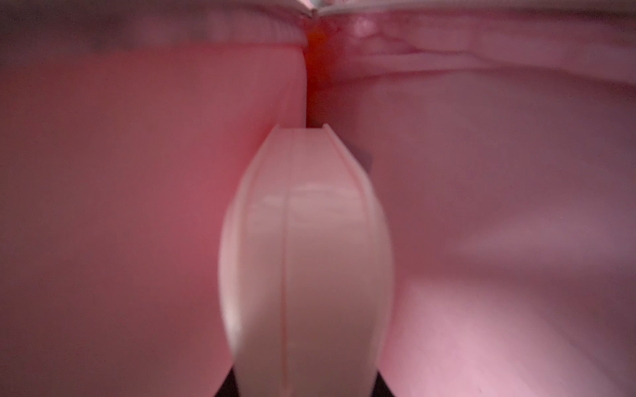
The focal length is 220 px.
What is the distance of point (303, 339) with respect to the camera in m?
0.067

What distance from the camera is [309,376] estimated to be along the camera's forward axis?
0.063 metres

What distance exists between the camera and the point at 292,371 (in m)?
0.063

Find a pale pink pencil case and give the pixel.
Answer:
[303,257]

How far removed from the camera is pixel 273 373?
0.062 m

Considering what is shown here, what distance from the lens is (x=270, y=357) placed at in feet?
0.211
